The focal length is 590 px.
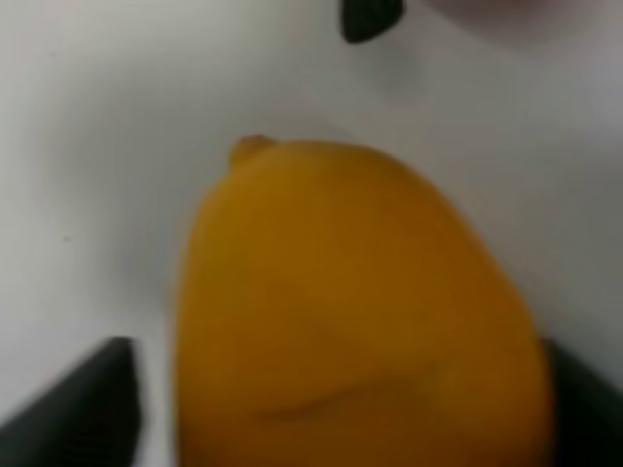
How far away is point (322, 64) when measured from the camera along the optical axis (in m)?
0.13

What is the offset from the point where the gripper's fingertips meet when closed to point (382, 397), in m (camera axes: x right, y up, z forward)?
(0.006, 0.009, -0.043)

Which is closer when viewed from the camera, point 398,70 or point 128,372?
point 128,372

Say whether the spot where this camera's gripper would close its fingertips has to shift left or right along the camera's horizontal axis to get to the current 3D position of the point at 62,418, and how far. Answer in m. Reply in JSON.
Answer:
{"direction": "left", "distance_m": 0.038}

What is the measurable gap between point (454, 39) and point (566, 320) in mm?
62

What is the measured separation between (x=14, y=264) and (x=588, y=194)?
14.3cm

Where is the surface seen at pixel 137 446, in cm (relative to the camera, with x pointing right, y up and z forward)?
(-3.1, -3.7, 10.6)

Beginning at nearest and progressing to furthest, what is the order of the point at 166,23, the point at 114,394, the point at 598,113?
the point at 114,394 < the point at 598,113 < the point at 166,23

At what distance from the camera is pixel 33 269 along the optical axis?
6.30 inches

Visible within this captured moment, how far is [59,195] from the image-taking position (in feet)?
0.51

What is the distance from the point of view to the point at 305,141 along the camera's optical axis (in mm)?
110

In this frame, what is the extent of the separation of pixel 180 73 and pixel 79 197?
0.04 meters

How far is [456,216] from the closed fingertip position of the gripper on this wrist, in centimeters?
4.4

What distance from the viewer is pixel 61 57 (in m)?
0.15

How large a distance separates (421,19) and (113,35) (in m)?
0.08

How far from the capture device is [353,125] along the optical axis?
0.434ft

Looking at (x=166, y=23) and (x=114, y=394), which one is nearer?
(x=114, y=394)

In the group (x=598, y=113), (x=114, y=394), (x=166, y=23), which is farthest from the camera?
(x=166, y=23)

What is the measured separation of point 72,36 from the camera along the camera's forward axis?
0.15 meters

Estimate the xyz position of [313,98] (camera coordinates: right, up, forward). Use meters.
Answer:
(0.000, 0.031, 0.135)

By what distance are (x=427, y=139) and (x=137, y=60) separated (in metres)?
0.07

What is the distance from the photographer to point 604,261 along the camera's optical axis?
4.68 inches

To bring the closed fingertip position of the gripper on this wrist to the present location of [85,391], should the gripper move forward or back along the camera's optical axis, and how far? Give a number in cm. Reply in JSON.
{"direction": "back", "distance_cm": 2.7}

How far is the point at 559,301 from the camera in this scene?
4.79 inches

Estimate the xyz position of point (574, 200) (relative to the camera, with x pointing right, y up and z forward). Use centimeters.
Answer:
(5.2, 0.7, 12.0)

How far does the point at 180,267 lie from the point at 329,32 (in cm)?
6.6

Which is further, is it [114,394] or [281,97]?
[281,97]
